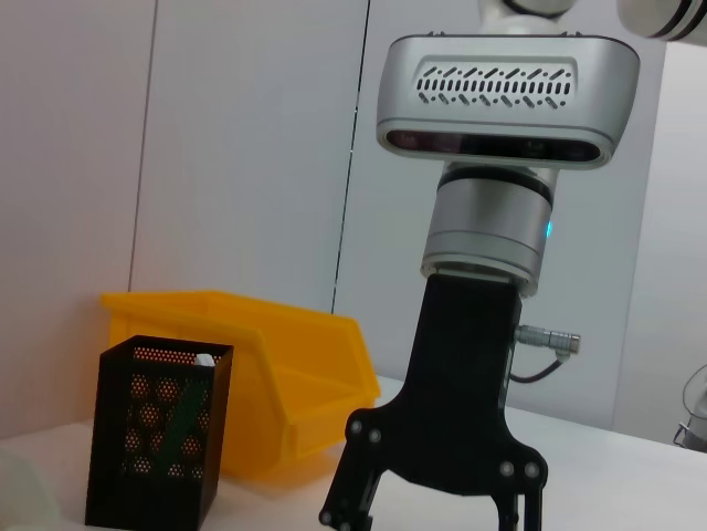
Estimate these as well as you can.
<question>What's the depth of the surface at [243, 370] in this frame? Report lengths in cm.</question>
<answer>about 50.9 centimeters</answer>
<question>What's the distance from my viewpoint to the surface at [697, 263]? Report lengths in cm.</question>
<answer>about 233.4 centimeters</answer>
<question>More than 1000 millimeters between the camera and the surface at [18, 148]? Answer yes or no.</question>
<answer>no</answer>
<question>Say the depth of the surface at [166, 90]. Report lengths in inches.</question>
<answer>about 25.8 inches</answer>
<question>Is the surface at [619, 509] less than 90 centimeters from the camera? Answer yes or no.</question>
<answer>yes</answer>
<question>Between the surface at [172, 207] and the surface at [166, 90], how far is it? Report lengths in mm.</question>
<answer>about 115 millimeters</answer>
